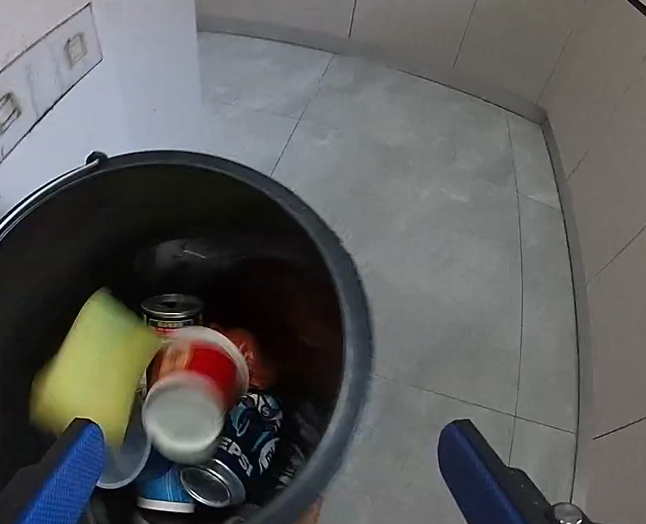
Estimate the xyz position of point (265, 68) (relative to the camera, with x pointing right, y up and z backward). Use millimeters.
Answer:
(-203, 768, -1528)

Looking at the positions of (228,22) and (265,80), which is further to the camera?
(228,22)

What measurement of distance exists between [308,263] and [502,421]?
2.817ft

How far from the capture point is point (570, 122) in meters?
1.291

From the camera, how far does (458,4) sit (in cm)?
131.9

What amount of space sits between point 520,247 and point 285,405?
1061mm

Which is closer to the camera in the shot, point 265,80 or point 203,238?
point 203,238

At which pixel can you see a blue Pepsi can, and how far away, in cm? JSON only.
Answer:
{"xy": [249, 439], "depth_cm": 31.4}

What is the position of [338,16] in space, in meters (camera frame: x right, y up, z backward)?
(0.092, 0.999, -1.511)

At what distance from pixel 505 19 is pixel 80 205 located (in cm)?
162.4

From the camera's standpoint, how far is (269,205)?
0.247m

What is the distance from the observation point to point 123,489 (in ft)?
0.939

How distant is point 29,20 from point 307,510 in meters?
0.423

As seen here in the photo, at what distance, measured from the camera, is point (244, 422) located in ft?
1.044

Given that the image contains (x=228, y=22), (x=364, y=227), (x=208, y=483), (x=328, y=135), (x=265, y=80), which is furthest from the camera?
(x=228, y=22)

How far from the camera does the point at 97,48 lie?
374mm

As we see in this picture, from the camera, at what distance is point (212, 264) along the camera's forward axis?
314 millimetres

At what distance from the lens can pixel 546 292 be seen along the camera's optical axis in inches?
43.63
